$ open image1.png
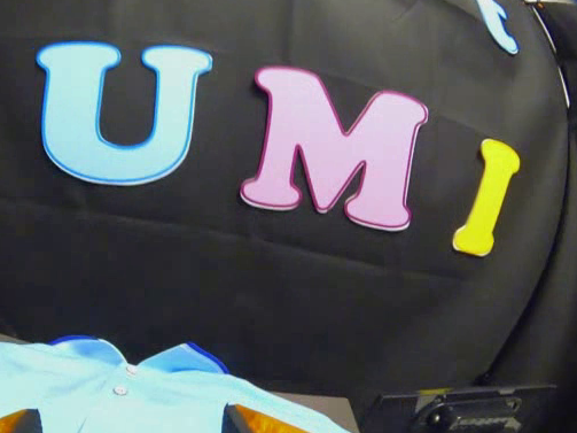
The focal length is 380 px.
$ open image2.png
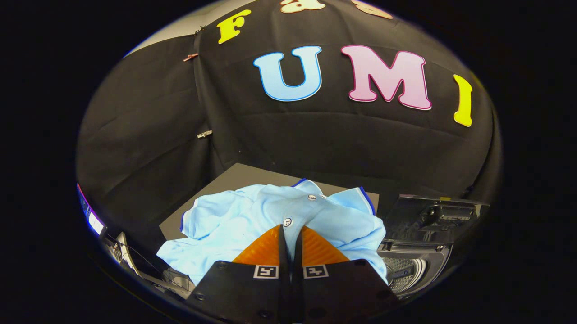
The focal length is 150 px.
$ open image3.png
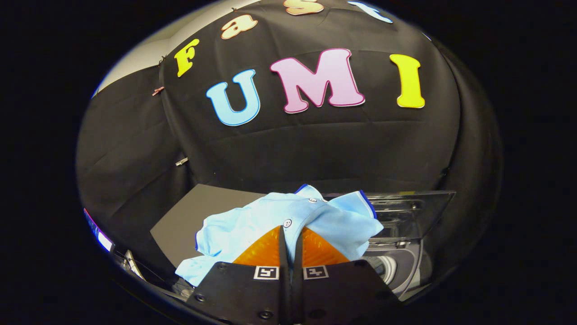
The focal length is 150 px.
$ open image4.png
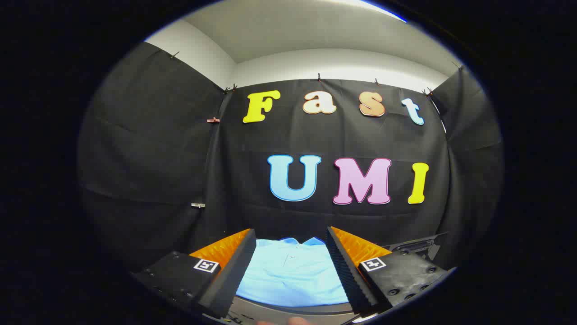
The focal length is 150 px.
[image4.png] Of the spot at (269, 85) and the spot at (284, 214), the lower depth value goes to the spot at (284, 214).
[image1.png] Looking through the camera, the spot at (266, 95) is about 0.71 m away.
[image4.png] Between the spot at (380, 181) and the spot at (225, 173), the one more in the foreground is the spot at (380, 181).
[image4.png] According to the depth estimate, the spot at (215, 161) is 0.98 m from the camera.
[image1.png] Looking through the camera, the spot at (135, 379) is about 0.22 m away.
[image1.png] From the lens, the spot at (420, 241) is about 0.83 m away.
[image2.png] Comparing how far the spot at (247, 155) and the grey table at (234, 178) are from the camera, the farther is the spot at (247, 155).
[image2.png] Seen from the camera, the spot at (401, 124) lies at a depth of 0.49 m.
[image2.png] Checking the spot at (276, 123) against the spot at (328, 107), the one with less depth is the spot at (328, 107).
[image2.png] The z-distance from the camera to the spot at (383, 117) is 0.51 m.
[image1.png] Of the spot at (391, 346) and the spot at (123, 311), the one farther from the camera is the spot at (391, 346).
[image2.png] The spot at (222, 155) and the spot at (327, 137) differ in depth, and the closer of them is the spot at (327, 137).
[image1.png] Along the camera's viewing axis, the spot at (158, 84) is 0.65 m out.
